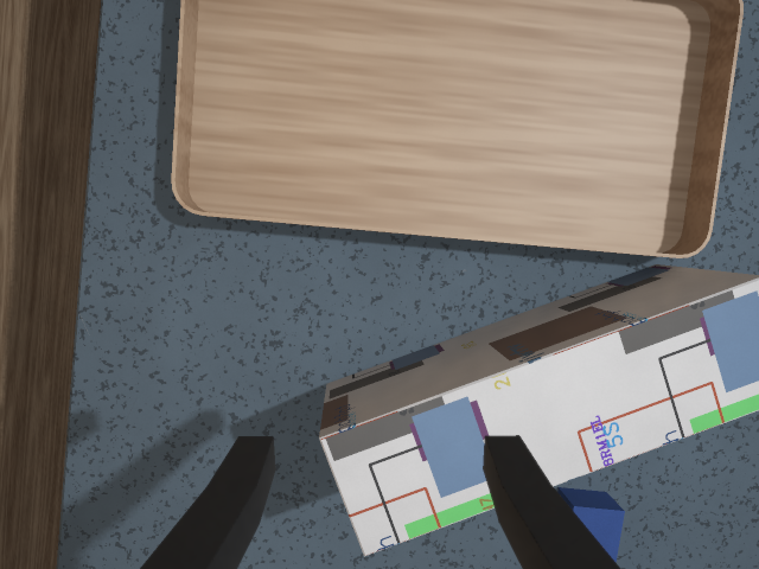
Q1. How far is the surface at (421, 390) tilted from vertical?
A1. 0°.

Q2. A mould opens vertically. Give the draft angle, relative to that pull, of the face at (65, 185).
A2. 0°.

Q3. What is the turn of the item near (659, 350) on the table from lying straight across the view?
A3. 20°.

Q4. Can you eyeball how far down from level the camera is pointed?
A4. 84°.

